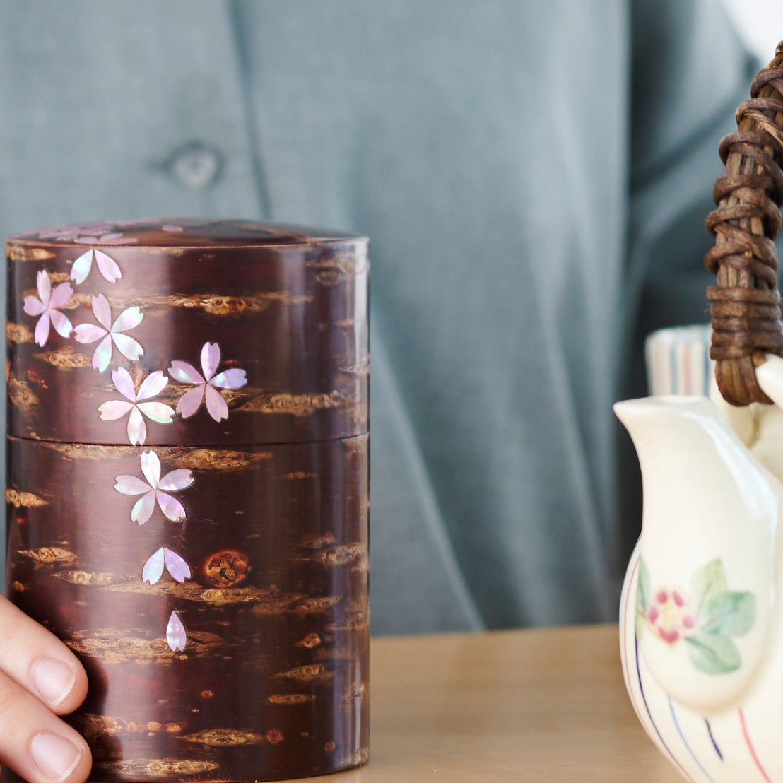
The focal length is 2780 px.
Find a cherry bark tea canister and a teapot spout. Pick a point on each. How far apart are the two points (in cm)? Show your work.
Cherry bark tea canister: pixel (197, 491), depth ≈ 58.8 cm
Teapot spout: pixel (700, 550), depth ≈ 53.0 cm
Gap across the image ≈ 9.6 cm
Depth gap = 58.8 − 53.0 = 5.8 cm
Total distance = √(gap across the image² + depth gap²) = √(9.6² + 5.8²) = 11.2 cm
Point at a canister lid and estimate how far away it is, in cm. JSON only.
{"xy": [187, 334], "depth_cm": 58.5}
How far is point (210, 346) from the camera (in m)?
0.586
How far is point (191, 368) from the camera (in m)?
0.586
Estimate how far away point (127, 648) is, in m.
0.594
